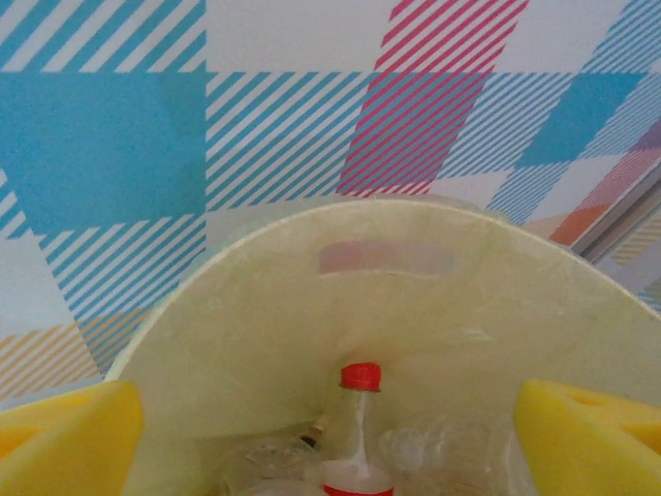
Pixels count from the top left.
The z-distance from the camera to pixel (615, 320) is 207 mm.
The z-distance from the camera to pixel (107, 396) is 80 mm.
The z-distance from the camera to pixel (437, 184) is 320 mm.
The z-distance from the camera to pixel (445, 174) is 312 mm.
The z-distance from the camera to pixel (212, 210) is 242 mm.
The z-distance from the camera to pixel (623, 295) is 200 mm.
